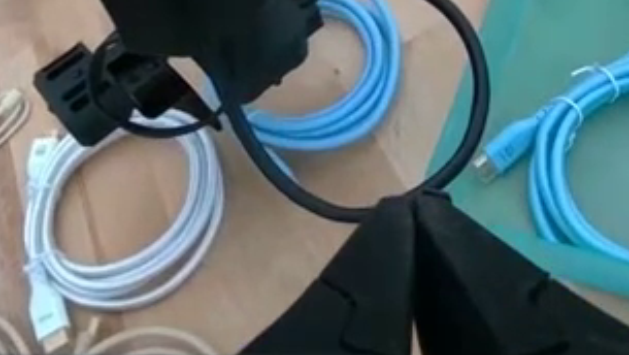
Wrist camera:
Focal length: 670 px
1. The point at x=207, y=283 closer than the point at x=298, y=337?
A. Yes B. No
B.
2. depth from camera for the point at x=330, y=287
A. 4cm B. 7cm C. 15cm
B.
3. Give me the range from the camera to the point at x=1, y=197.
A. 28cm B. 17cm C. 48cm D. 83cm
C.
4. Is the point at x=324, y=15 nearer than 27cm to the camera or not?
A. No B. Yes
A.
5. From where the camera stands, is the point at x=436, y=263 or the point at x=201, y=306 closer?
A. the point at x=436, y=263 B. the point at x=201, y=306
A.
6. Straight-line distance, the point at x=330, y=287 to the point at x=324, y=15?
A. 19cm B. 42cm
B.
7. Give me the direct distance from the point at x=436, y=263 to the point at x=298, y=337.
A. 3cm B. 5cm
A.
